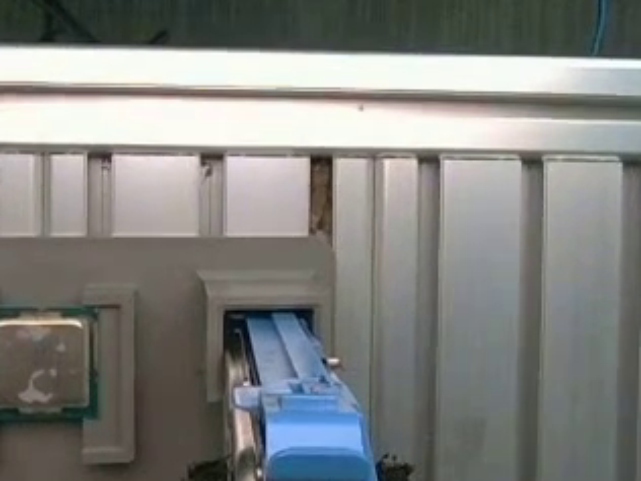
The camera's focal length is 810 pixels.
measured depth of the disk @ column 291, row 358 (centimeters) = 19.0
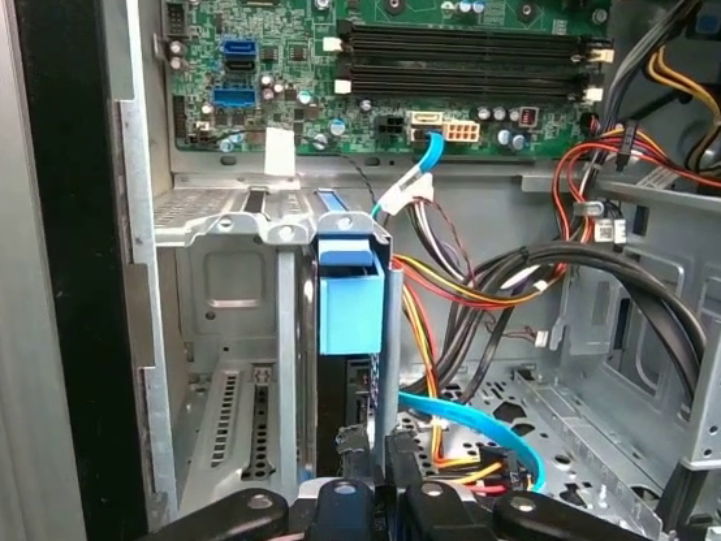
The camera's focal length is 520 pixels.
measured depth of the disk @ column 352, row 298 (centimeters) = 16.9
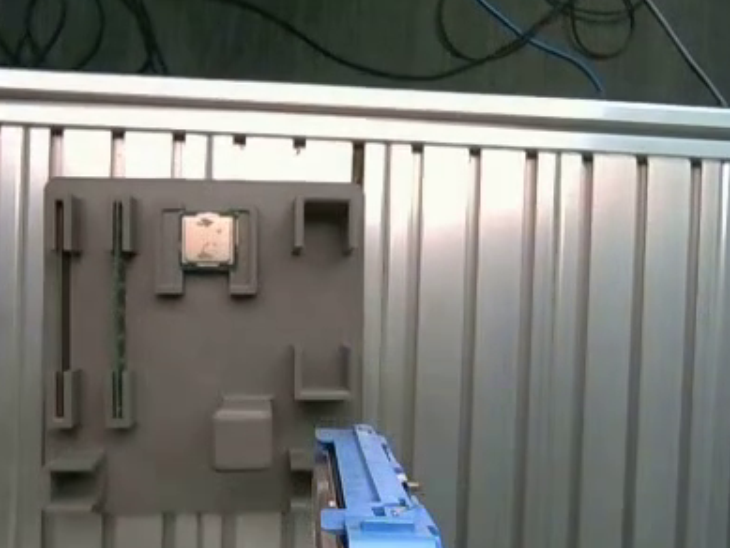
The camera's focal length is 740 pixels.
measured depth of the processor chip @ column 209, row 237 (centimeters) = 47.4
